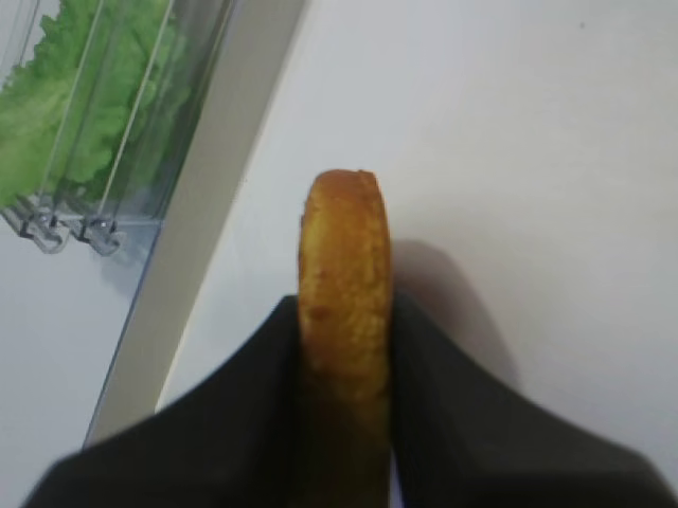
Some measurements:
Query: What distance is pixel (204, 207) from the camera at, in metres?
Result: 0.221 m
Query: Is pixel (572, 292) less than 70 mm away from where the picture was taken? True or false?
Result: false
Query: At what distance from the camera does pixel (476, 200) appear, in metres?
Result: 0.162 m
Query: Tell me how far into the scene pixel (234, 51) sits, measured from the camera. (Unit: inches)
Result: 8.0 in
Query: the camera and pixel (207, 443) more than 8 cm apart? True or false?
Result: false
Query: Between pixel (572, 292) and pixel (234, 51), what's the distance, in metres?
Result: 0.148 m
